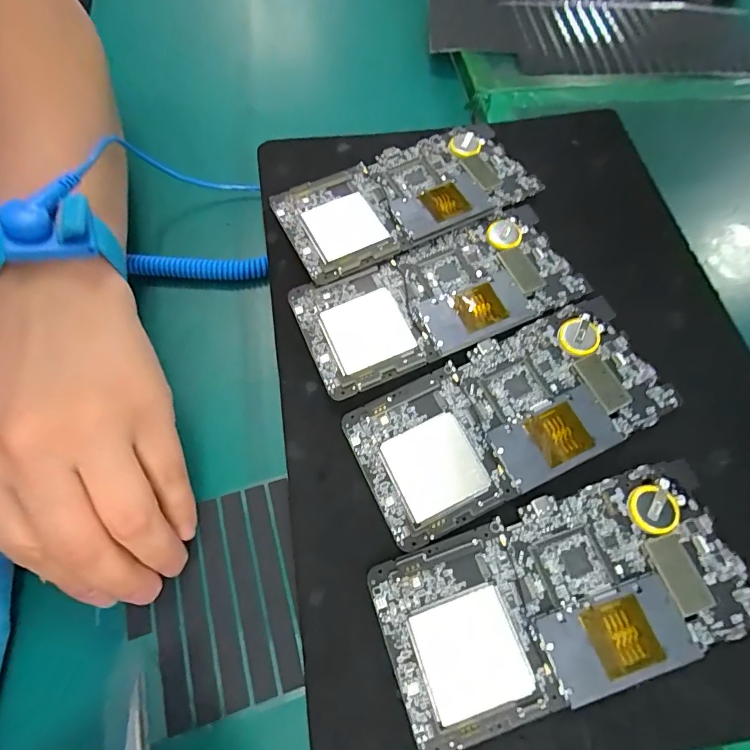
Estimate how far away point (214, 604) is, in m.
0.196
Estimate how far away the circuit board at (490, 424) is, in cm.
21.1
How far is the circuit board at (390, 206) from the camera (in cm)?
25.9
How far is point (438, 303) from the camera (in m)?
0.232
